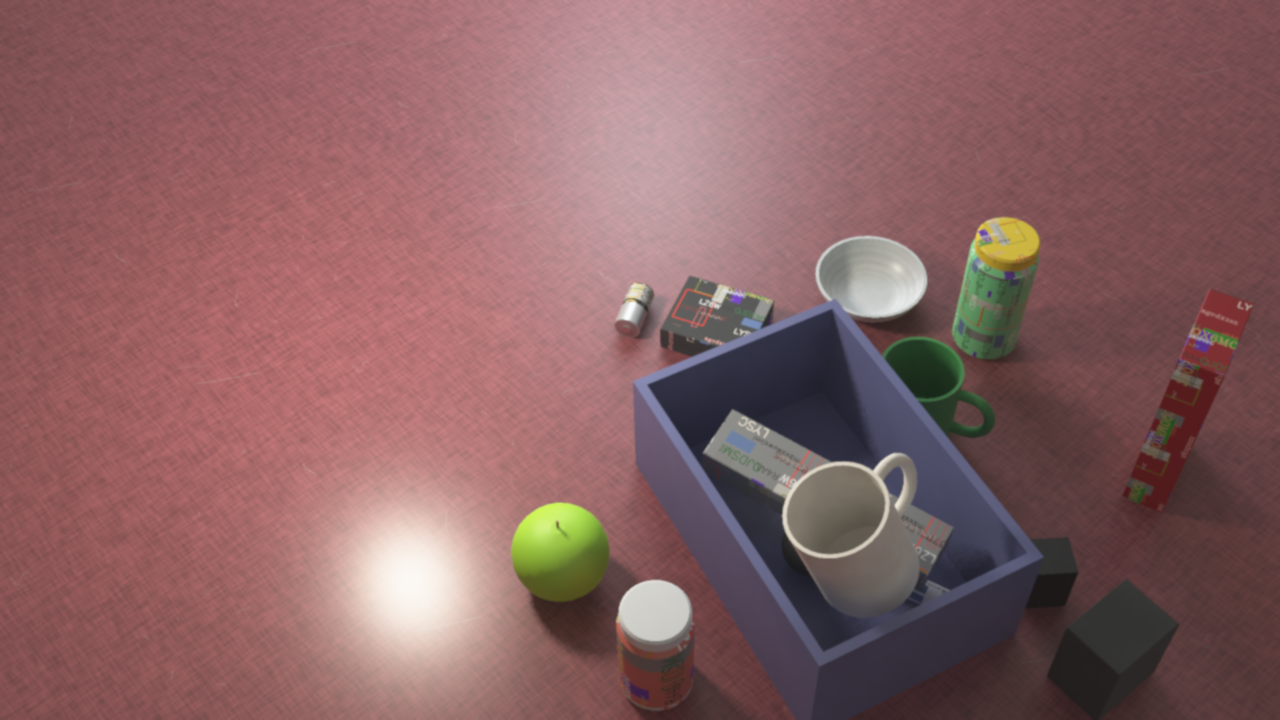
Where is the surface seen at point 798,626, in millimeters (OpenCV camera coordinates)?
(117, 197, 1090)

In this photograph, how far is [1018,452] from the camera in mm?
1335

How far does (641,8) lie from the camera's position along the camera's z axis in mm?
1758

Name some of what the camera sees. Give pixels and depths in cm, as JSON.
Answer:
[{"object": "jar", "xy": [656, 645], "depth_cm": 109.6}, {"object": "box", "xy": [1111, 649], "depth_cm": 111.8}]

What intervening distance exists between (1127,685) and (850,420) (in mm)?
335

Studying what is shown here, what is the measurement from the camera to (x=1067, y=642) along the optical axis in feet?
3.741

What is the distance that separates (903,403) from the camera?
48.39 inches

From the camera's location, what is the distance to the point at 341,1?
5.828 ft

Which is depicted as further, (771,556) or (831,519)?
(771,556)

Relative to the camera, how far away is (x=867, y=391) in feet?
4.219

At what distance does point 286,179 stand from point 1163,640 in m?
0.990

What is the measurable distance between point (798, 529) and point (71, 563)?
635 mm

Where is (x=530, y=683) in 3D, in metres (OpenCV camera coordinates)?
(-0.089, 0.263, 1.196)

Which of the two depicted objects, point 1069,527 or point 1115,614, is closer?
point 1115,614

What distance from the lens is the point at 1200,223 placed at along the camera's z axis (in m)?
1.514

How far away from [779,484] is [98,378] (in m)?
0.670

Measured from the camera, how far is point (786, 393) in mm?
1353

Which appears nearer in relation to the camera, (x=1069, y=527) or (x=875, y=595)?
(x=875, y=595)
